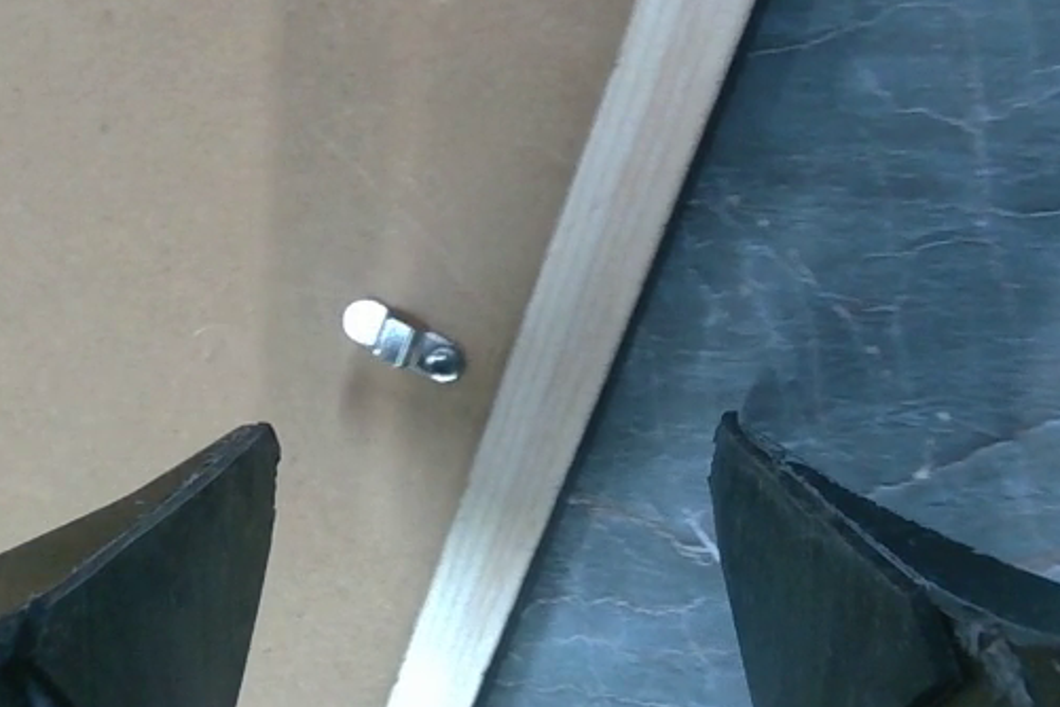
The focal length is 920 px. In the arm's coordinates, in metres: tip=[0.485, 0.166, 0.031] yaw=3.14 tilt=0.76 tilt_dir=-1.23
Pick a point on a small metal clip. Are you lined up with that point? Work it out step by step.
Small metal clip: at (415, 348)
Going straight down, the gripper lands at: (522, 415)
Error right in the image ≈ -0.020 m
Error up in the image ≈ 0.011 m
Image right, in the arm's axes = (cos(yaw), sin(yaw)) = (cos(3.14), sin(3.14)) = (-1.000, 0.002)
Image up, in the arm's axes = (-sin(yaw), cos(yaw)) = (-0.002, -1.000)
Move = error right · image right + error up · image up = -0.020 · (-1.000, 0.002) + 0.011 · (-0.002, -1.000) = (0.020, -0.011) m
Target = tip + move = (0.485, 0.166) + (0.020, -0.011) = (0.505, 0.155) m
Distance to move = √(0.020² + (-0.011)²) = 0.023 m
Lined up (within 0.02 m)? 0.023 ≥ 0.02, so no
